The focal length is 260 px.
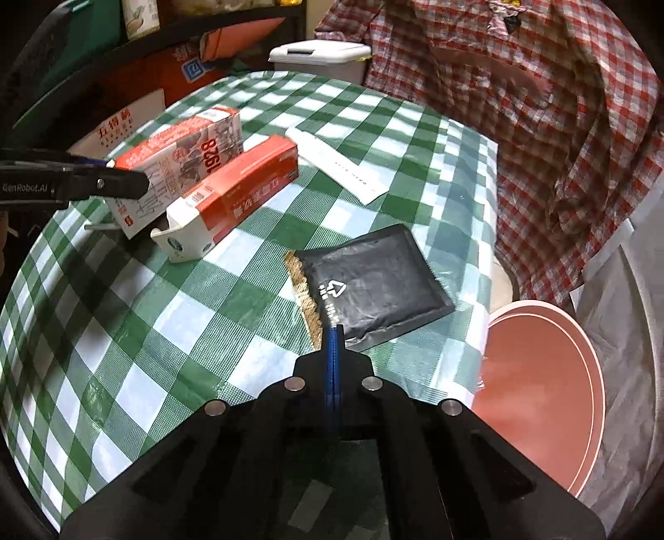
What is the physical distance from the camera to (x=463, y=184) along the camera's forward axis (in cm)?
20.9

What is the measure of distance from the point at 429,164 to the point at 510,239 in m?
0.439

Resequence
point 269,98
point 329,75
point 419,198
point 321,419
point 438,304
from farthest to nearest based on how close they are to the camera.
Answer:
1. point 329,75
2. point 269,98
3. point 419,198
4. point 438,304
5. point 321,419

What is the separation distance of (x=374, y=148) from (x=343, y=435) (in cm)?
23.9

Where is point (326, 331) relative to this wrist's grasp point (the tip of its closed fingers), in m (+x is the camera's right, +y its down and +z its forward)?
(-0.003, -0.009, -0.012)

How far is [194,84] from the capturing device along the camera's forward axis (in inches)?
15.54

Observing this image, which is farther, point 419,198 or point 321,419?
point 419,198

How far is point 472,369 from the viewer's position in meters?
0.125

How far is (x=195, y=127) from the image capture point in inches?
5.66

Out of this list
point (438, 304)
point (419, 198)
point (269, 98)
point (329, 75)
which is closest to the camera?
point (438, 304)

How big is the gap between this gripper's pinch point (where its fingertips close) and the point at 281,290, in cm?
4.4

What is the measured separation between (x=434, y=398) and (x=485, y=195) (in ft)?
0.644

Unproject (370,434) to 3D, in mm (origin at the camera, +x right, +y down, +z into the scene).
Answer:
(12, 50, 67)

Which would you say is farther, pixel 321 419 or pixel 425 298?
pixel 425 298

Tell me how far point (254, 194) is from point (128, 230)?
0.320ft

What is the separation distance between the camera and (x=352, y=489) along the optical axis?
3.58 inches

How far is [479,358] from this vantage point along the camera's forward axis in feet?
0.426

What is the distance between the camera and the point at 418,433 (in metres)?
0.055

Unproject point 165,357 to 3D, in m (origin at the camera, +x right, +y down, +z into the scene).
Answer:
(-0.097, 0.050, 0.120)

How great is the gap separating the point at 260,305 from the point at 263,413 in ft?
0.278

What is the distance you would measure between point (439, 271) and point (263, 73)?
0.462 meters

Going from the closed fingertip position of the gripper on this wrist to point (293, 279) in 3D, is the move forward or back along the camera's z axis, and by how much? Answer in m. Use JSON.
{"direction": "forward", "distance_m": 0.022}

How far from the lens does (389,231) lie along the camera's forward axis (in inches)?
6.74

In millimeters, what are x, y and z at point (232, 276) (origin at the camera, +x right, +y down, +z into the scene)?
(-62, 3, 150)

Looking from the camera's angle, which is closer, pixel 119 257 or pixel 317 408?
pixel 317 408

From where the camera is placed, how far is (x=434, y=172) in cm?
21.3

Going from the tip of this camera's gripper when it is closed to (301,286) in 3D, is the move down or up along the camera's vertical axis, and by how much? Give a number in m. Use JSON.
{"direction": "up", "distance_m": 0.028}
